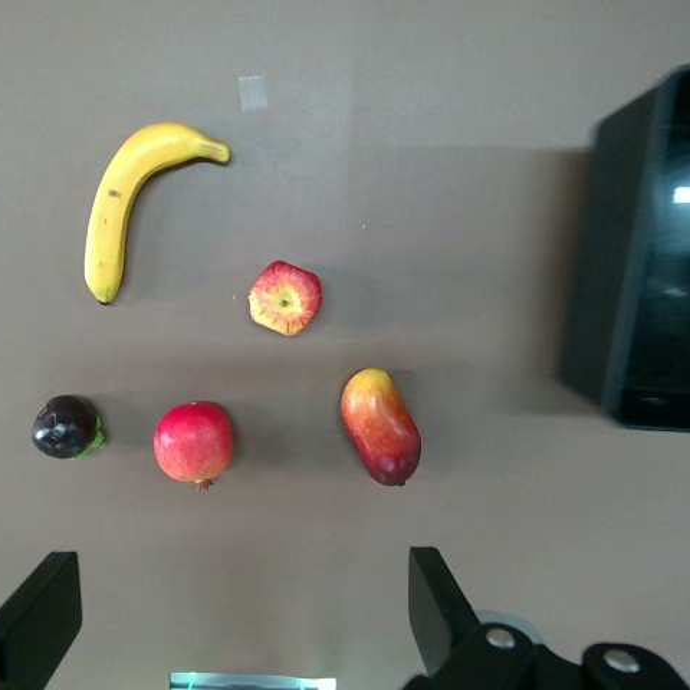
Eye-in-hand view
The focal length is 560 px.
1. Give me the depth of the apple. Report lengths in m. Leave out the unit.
0.496
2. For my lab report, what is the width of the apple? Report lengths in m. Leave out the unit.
0.061
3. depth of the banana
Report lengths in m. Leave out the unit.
0.506
